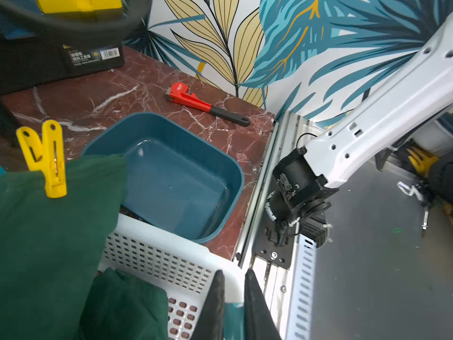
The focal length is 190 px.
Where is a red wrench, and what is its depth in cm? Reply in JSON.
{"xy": [195, 100], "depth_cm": 48.9}
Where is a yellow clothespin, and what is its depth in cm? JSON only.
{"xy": [46, 159], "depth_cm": 14.3}
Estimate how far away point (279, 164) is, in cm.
29.3
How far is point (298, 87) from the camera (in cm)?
52.7
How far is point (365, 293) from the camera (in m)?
0.341
